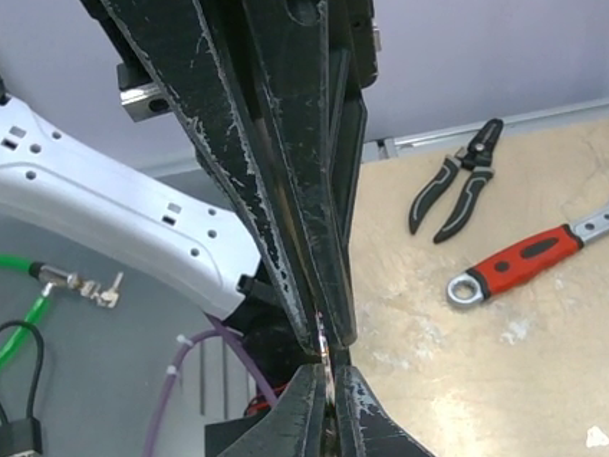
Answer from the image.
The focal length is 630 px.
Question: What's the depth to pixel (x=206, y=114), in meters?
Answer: approx. 0.137 meters

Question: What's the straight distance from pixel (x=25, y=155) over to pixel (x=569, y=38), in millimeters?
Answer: approx. 558 millimeters

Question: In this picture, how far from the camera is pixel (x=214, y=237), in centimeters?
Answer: approx. 42.5 centimeters

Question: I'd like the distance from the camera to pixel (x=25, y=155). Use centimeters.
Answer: approx. 39.0 centimeters

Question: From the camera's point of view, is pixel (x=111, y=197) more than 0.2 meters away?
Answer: yes

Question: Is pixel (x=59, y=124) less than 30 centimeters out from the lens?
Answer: no

